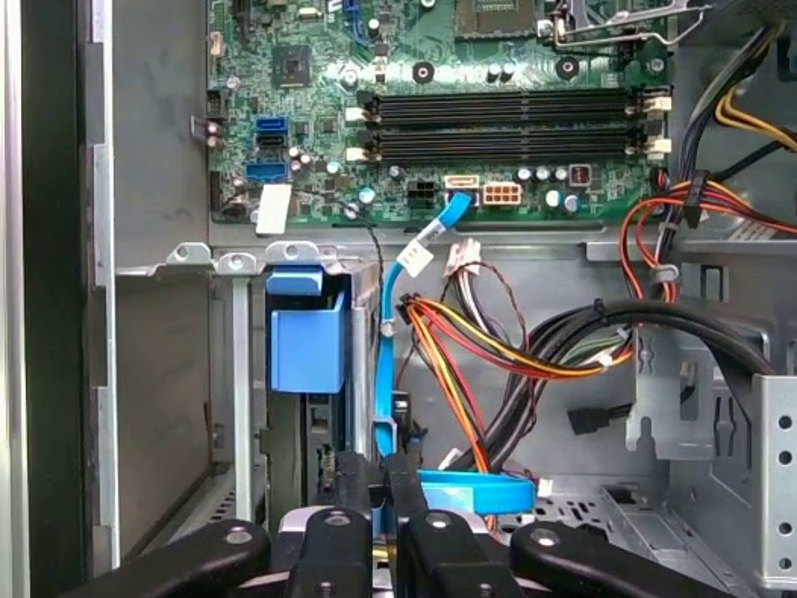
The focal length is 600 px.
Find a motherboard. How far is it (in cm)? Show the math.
Position in the image: (421, 38)
Endpoints: (208, 52), (668, 52)
Span in the image = 668 - 208 = 460 px
Physical span ≈ 24.5 cm
Depth = focal length * physical span / span in the image = 600 * 24.5 / 460 = 32.0 cm
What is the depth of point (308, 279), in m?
0.18
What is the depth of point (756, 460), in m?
0.17
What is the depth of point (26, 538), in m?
0.19
